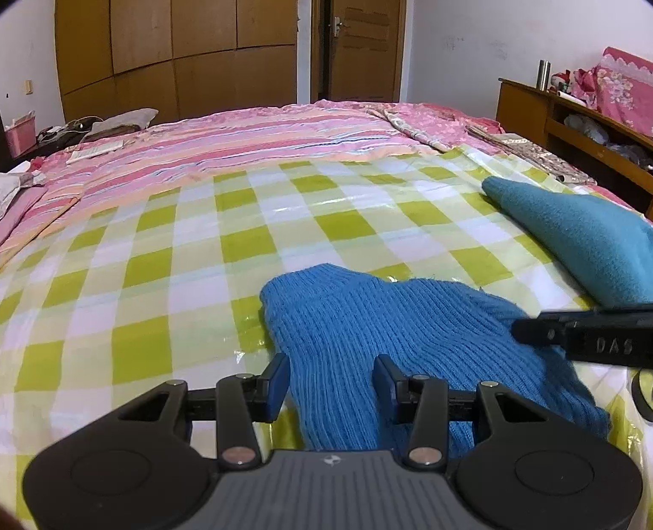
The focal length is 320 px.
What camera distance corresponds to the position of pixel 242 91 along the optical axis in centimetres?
188.1

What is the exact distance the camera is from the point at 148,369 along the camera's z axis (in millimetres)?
203

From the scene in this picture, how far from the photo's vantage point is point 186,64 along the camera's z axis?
161.4 cm

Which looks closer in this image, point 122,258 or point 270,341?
point 270,341

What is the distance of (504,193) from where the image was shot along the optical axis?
386 mm

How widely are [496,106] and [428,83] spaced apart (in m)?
0.853

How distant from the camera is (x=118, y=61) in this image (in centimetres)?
139.5

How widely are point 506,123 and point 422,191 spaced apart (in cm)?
138.0

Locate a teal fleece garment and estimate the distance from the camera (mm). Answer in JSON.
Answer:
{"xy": [584, 234], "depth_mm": 270}

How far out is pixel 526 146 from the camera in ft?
2.700

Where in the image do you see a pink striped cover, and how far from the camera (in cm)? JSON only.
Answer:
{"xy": [265, 136], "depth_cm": 70.7}

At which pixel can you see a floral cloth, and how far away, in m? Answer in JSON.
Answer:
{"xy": [434, 123], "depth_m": 0.919}

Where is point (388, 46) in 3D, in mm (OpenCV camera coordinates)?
(564, -2048, 2403)

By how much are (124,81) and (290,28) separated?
1.160 metres

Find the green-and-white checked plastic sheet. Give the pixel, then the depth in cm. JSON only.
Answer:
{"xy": [180, 268], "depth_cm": 29.6}

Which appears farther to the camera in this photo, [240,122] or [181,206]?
[240,122]

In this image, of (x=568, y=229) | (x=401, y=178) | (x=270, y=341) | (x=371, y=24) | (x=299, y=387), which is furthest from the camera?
(x=371, y=24)

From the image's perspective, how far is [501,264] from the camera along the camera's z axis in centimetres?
30.9

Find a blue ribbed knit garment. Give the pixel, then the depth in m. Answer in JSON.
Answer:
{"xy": [392, 316], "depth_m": 0.203}

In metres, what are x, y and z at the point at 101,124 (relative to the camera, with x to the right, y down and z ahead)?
(-1.065, -0.692, 1.116)

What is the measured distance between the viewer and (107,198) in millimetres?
484

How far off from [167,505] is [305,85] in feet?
8.876
